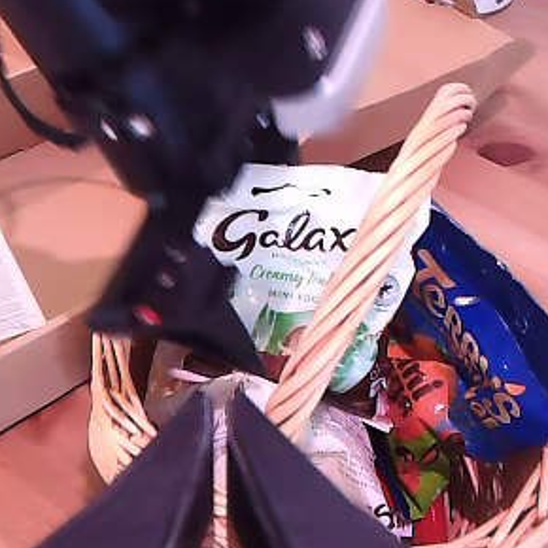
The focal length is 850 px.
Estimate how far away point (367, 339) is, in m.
0.381
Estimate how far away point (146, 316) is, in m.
0.304
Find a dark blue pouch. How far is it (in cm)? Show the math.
Location: (522, 395)
Edges: (422, 237), (543, 442)
Span in the image = sqrt((543 - 422)**2 + (442 - 237)**2) = 238 px
Real span ~ 9.8 cm
Depth = focal length * real span / span in the image = 850 * 9.8 / 238 = 35.0 cm
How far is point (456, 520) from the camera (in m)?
0.399
